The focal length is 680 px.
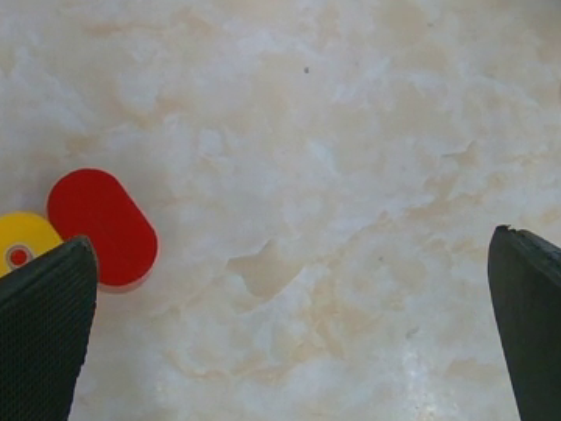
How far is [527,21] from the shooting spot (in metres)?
0.459

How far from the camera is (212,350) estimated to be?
1.188ft

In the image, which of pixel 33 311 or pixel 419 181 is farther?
pixel 419 181

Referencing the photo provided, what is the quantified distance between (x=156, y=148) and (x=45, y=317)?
27.0 centimetres

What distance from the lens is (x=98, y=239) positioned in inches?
13.09

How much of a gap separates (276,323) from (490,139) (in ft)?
0.599

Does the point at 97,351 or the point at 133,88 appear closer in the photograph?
the point at 97,351

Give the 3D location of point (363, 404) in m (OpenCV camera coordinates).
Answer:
(0.045, 0.104, 0.371)

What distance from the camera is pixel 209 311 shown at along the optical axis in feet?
1.204

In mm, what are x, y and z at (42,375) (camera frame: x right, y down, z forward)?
(-40, 28, 118)

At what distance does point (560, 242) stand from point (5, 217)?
0.323 metres

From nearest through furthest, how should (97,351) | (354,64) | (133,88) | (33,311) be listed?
(33,311), (97,351), (133,88), (354,64)

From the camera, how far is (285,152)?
398 mm

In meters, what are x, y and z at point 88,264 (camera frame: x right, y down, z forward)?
(-0.040, 0.011, 0.143)

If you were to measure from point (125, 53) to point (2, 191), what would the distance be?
0.104 metres

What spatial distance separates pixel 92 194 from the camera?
337mm

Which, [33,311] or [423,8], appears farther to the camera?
[423,8]

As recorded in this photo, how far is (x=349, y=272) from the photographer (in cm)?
38.8

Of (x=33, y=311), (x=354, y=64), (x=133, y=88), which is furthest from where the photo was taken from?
(x=354, y=64)

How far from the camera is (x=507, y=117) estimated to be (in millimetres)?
436

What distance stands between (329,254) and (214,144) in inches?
3.62

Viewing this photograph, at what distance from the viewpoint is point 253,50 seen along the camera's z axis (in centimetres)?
41.0
